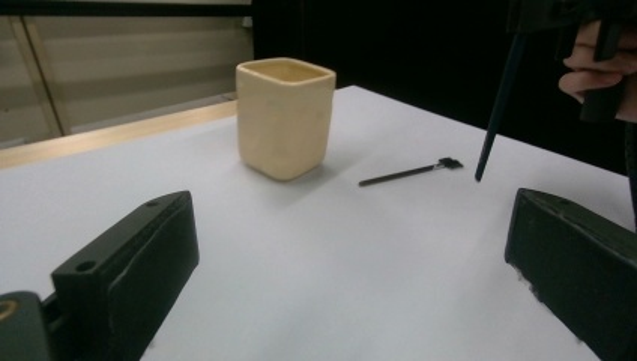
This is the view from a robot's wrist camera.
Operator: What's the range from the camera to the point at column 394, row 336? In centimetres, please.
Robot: Estimated at 21.4 cm.
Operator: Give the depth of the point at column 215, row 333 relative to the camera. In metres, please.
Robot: That's 0.202 m.
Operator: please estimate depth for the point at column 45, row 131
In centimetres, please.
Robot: The depth is 123.1 cm.
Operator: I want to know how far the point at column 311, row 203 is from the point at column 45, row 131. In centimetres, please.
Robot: Around 138.7 cm, point to point.
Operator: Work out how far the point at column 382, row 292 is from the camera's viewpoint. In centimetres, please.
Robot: I'd estimate 24.3 cm.
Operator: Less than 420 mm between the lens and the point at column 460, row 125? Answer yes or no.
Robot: No.
